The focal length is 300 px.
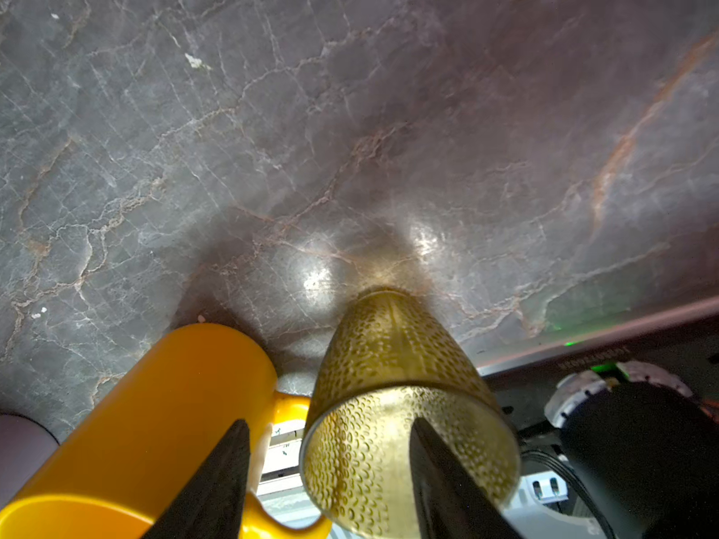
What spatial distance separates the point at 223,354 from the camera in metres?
0.149

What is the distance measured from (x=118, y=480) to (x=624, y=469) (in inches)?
7.08

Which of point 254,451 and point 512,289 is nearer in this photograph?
point 254,451

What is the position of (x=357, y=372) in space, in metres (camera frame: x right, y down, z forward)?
(-0.002, 0.034, 0.109)

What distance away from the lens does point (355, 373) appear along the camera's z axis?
109 millimetres

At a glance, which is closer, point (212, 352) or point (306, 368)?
point (212, 352)

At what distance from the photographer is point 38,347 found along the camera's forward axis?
0.585 ft

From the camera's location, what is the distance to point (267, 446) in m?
0.148

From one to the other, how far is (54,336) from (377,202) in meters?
0.218

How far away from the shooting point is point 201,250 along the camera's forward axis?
0.515 feet

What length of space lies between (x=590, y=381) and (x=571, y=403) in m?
0.013

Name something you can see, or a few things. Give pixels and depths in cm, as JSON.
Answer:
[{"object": "dark plate", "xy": [592, 363], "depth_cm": 16.2}]

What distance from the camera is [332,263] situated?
16.2 centimetres

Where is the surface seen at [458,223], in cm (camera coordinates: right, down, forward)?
(4.8, -2.1, 15.6)

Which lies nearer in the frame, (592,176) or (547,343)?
(592,176)

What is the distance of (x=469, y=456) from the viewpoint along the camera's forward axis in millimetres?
135

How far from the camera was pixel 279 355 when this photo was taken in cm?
18.3

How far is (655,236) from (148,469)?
0.765ft
